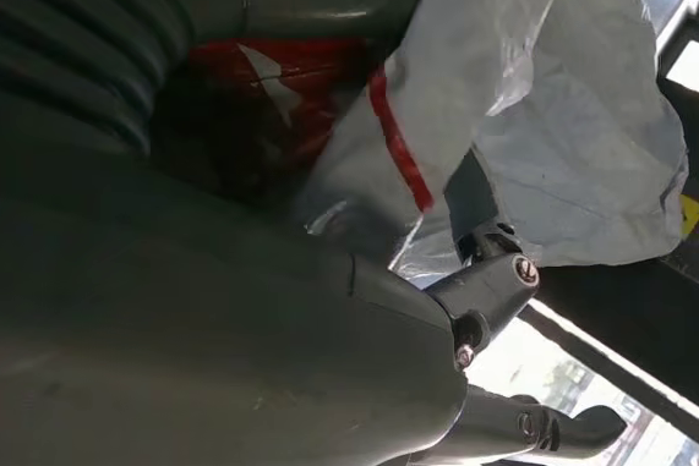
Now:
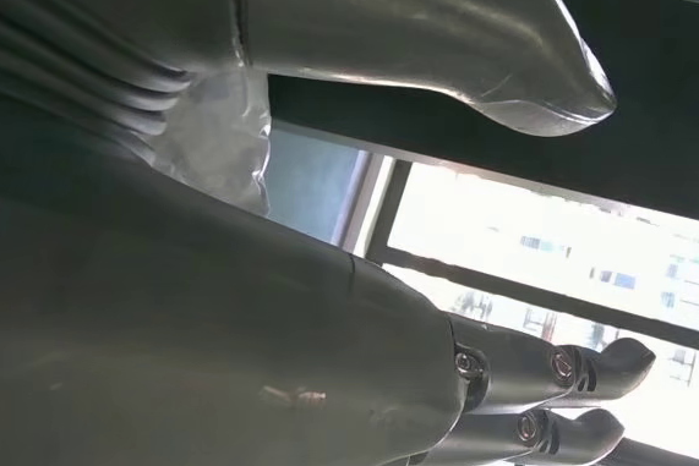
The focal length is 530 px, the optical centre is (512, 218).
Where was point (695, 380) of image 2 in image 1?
out of view
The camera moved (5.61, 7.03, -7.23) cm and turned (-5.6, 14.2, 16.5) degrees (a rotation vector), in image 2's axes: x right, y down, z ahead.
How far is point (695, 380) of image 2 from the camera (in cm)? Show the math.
Match in image 1: out of view, so can't triangulate
Estimated depth: about 229.8 cm
